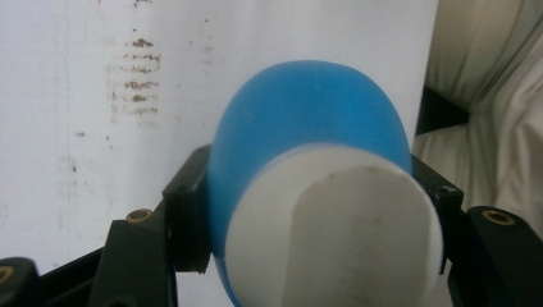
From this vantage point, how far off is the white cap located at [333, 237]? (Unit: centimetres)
About 6.0 centimetres from the camera.

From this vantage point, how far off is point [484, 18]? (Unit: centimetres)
About 34.2 centimetres from the camera.

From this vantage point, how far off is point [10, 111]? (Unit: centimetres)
About 23.5 centimetres from the camera.

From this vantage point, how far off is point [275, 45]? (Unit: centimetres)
About 22.9 centimetres from the camera.

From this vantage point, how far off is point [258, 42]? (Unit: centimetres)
About 22.8 centimetres from the camera.

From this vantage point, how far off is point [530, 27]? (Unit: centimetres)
About 33.2 centimetres from the camera.

